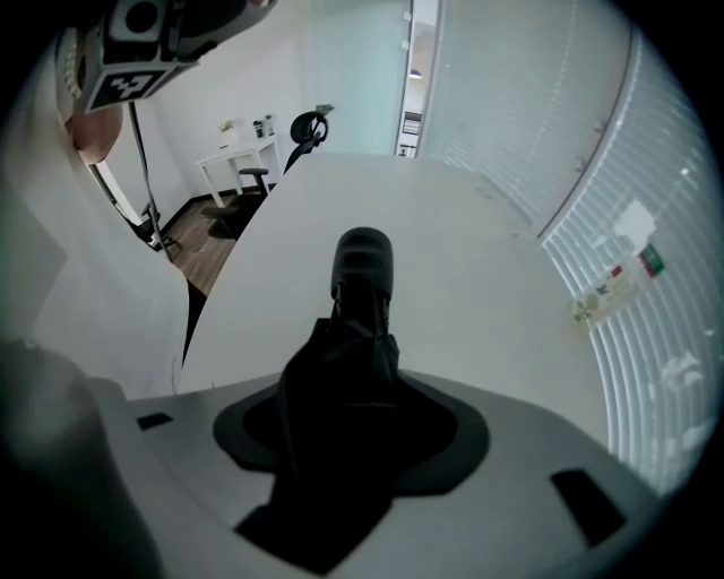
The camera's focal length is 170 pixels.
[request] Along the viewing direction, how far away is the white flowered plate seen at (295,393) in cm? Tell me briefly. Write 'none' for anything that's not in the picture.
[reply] none
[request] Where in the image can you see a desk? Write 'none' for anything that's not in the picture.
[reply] (475,260)
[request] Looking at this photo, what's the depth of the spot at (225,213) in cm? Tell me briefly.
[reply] I'd estimate 66.9cm.
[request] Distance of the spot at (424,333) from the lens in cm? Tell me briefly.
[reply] Roughly 16.9cm from the viewpoint.
